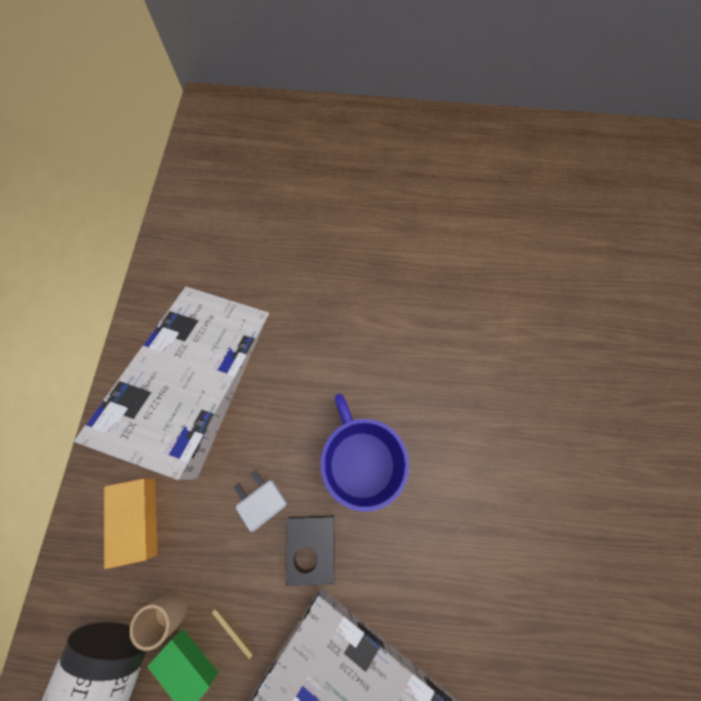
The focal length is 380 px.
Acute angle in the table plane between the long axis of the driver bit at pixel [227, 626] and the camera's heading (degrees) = 48
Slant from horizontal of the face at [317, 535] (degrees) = 0
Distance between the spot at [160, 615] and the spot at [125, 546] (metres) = 0.077
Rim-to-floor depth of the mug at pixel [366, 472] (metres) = 0.068
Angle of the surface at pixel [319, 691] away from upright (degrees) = 90
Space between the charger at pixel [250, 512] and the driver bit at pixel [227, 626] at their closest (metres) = 0.076
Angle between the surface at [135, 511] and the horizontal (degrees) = 0
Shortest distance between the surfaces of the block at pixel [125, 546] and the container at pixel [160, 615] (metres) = 0.038
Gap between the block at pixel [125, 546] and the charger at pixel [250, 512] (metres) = 0.088
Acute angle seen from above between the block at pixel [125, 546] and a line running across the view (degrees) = 79
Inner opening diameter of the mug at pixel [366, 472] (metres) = 0.077
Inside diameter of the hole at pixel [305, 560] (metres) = 0.024
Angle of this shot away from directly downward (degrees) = 18
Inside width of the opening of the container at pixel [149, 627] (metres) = 0.030
